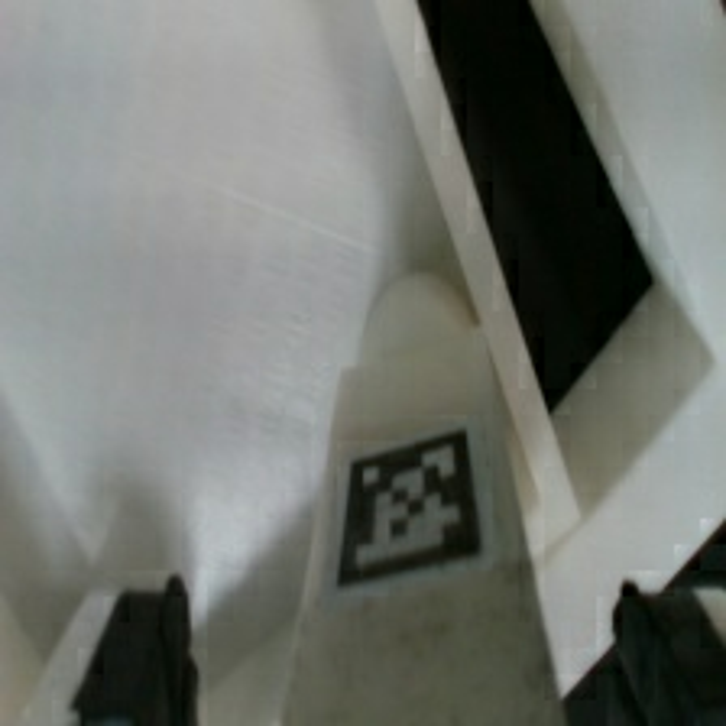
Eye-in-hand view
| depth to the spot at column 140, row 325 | 14.0 centimeters. |
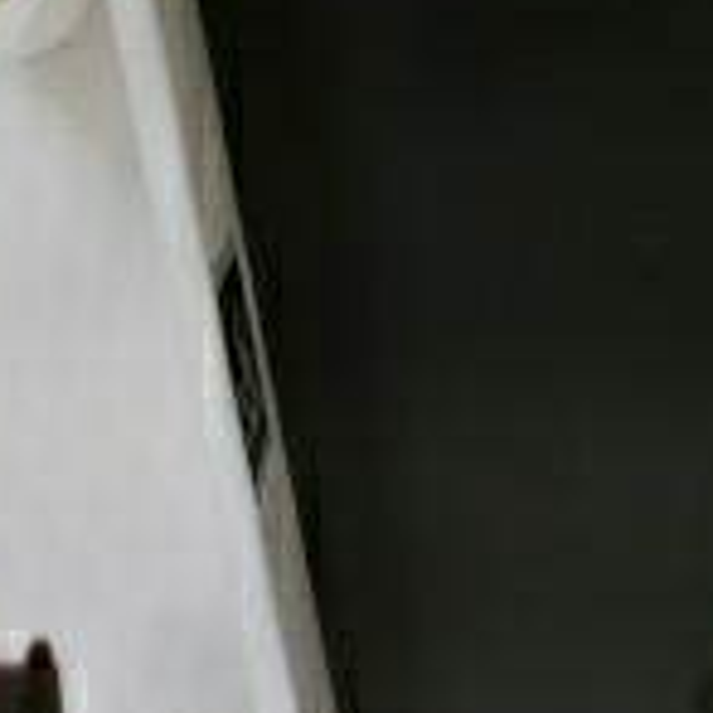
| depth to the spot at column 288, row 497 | 15.1 centimeters. |
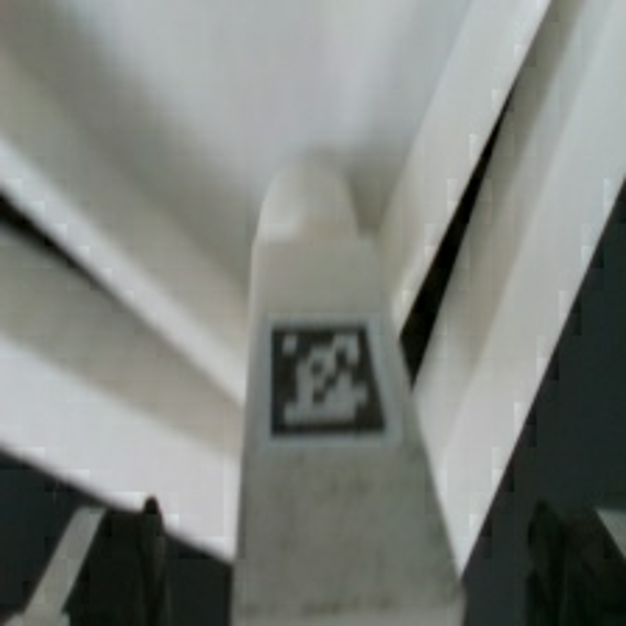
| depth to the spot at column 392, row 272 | 13.2 centimeters. |
